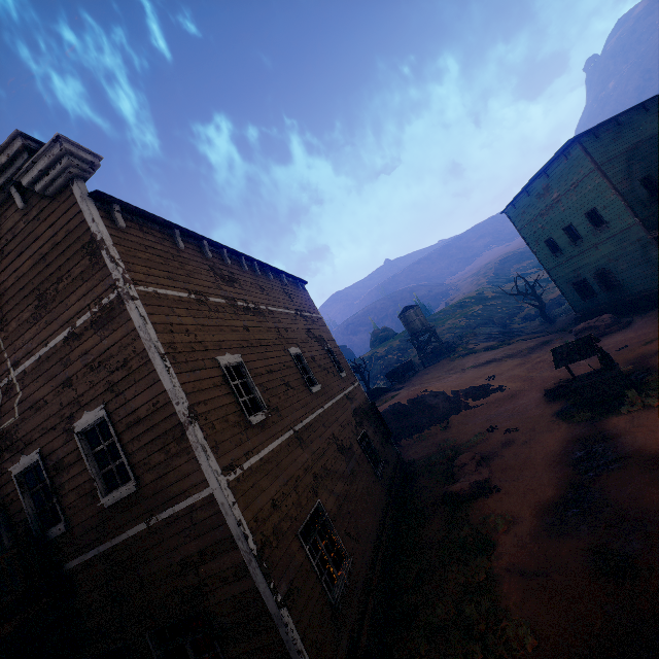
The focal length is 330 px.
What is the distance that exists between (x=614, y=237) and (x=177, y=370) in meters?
26.0

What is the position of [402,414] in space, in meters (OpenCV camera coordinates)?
(4.96, 5.81, 22.53)

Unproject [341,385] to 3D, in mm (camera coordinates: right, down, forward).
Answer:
(512, 2428, 14258)

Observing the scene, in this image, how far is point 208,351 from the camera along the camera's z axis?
7.30m

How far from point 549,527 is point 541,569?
133cm

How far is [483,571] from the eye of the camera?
7.74 metres

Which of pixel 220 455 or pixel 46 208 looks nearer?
pixel 220 455

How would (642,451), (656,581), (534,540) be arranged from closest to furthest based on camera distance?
1. (656,581)
2. (534,540)
3. (642,451)

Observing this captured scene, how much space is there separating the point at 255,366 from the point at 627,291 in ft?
82.8

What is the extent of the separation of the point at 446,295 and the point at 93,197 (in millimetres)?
79212

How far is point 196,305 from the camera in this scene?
7859 mm

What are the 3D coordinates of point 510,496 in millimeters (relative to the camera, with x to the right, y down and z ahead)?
(5497, 5090, 10023)

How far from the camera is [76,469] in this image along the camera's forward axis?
254 inches

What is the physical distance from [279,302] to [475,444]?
1099 centimetres

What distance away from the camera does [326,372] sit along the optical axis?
13.5 metres

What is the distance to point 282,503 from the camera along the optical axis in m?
6.70

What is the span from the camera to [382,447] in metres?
14.6

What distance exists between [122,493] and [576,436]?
13.3 m

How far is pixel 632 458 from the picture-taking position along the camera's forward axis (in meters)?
8.73

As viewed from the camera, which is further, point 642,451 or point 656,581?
point 642,451

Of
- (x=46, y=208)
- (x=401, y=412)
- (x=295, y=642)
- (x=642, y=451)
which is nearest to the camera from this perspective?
(x=295, y=642)

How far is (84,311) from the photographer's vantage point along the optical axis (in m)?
6.45

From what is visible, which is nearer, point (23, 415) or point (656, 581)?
point (656, 581)
